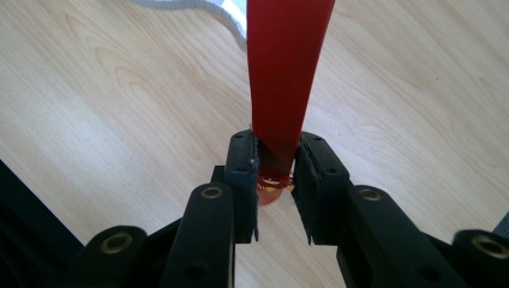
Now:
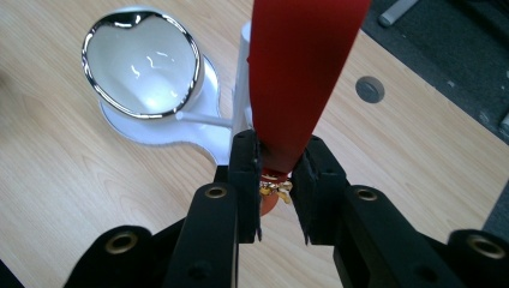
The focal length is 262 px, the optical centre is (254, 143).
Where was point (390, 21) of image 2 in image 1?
out of view
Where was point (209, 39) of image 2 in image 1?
out of view
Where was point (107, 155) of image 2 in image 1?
[97, 15]
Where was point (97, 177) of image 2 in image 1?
[86, 42]
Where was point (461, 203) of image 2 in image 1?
out of view
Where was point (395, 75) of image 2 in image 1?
out of view
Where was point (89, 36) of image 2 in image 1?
out of view
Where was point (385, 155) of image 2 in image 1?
[459, 41]
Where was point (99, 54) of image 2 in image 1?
out of view
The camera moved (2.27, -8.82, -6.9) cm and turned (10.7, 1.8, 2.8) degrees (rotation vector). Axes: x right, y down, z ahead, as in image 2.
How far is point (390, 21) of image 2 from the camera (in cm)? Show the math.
Match in image 1: out of view, so can't triangulate
Depth ~ 122.0 cm
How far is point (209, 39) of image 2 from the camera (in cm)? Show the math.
Match in image 1: out of view, so can't triangulate
Depth ~ 41.0 cm
